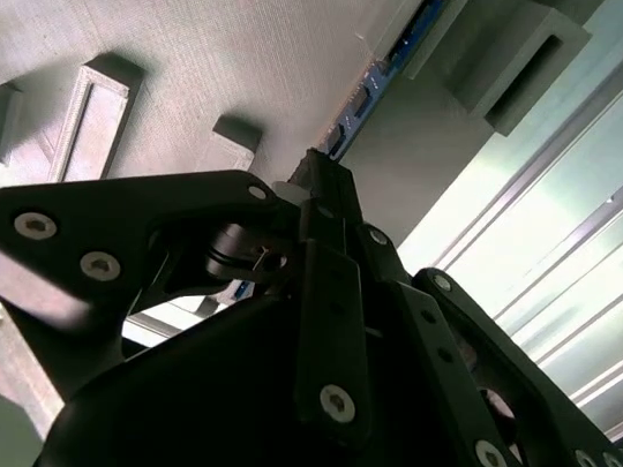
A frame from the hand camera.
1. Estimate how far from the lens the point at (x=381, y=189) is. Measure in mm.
Maybe 180mm.
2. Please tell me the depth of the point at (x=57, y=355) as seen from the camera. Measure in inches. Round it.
Depth: 3in.
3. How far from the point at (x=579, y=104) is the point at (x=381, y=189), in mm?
Best guess: 77mm.
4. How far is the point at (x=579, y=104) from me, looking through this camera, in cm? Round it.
I'd estimate 17cm.
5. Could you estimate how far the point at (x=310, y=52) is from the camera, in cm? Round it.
It's about 15cm away.
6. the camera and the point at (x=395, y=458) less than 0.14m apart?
Yes
